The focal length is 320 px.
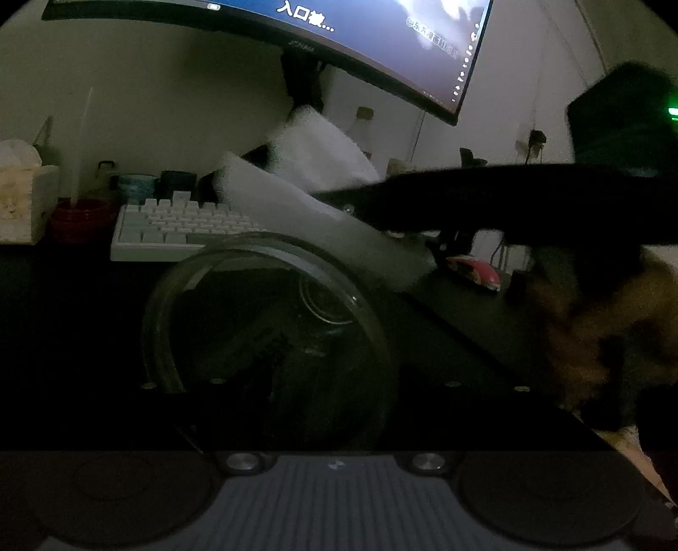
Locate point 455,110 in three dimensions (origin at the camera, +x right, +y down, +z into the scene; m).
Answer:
(0.226, -0.336, 0.485)

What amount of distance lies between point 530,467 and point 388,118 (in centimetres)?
82.6

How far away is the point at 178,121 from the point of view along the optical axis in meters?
0.493

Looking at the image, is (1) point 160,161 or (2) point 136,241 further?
(1) point 160,161

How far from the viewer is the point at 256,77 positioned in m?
0.524

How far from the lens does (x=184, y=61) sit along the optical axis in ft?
1.434

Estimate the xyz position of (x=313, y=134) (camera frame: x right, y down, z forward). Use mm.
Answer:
(-14, -108, 196)

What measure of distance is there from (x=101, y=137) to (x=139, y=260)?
1.307ft

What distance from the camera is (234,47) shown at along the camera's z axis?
0.468 meters

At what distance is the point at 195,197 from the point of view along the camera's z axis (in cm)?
46.0

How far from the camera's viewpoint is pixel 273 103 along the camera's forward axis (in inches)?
22.43

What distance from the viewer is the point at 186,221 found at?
1.116ft

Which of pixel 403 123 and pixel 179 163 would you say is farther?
pixel 403 123

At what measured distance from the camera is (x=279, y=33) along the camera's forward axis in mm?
288

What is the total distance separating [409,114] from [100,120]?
0.738 meters

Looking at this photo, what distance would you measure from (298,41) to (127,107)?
1.195 feet

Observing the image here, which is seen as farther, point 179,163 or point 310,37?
point 179,163
